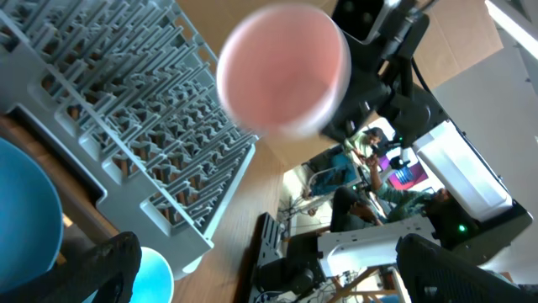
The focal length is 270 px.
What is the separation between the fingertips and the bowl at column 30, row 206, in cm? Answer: 32 centimetres
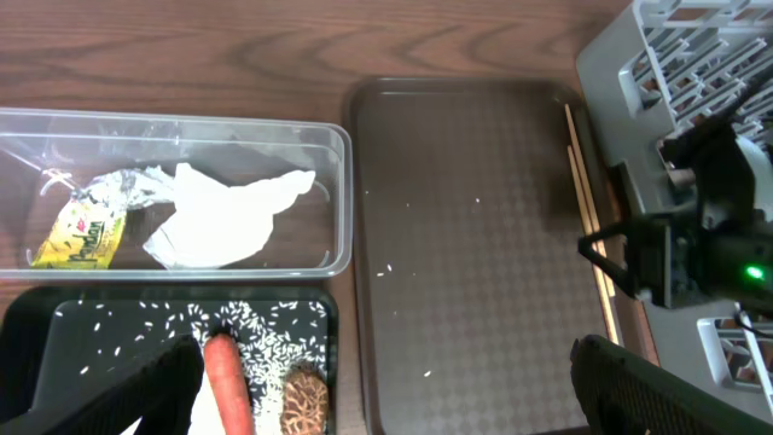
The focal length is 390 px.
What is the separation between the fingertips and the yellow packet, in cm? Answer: 35 centimetres
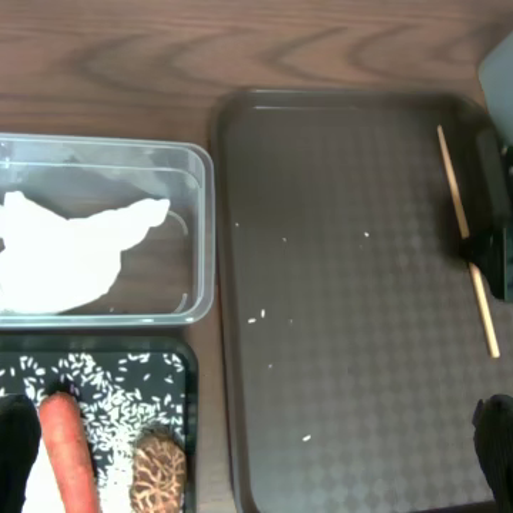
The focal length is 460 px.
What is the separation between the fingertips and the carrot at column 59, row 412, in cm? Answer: 30 centimetres
